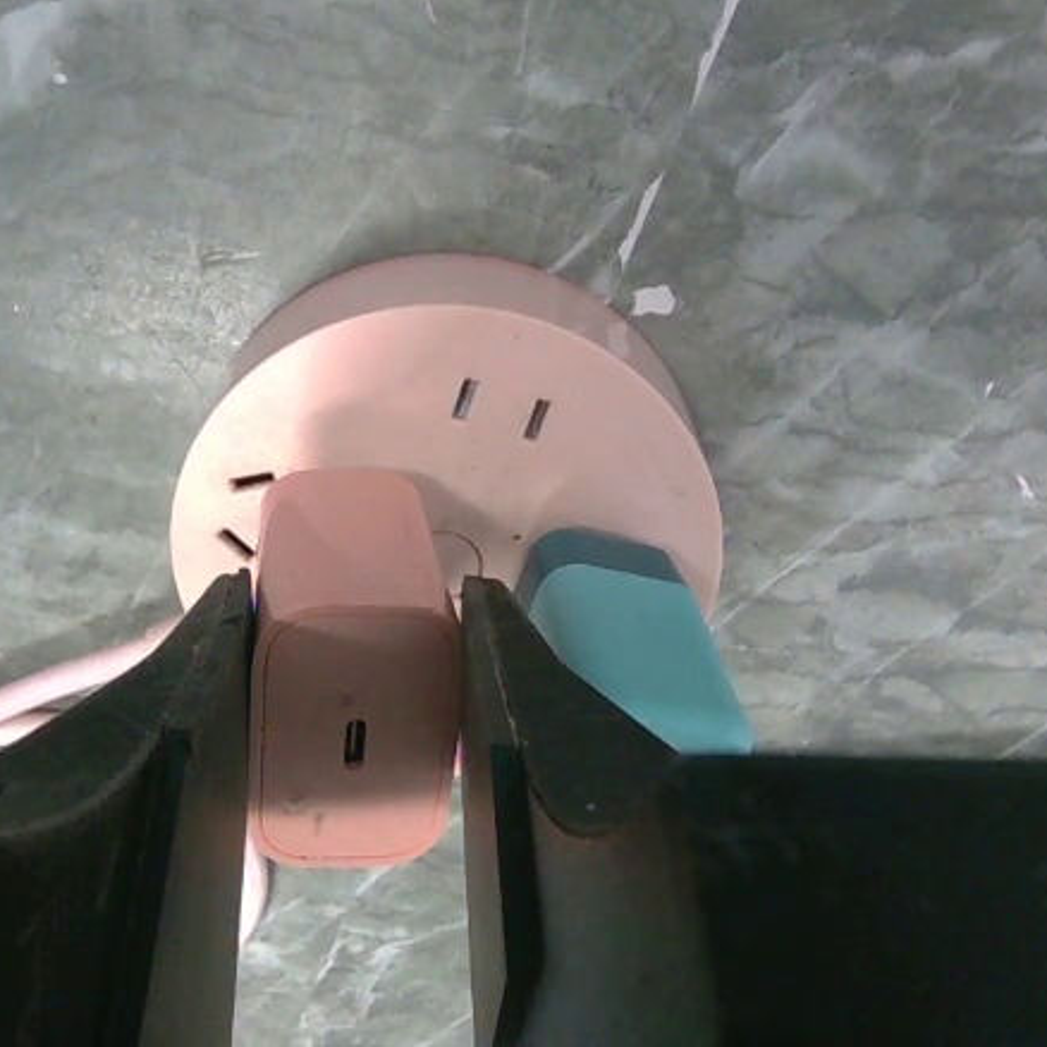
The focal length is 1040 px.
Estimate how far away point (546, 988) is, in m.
0.080
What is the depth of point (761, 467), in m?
0.209
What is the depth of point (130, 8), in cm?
17.6
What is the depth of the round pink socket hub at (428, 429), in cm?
17.4
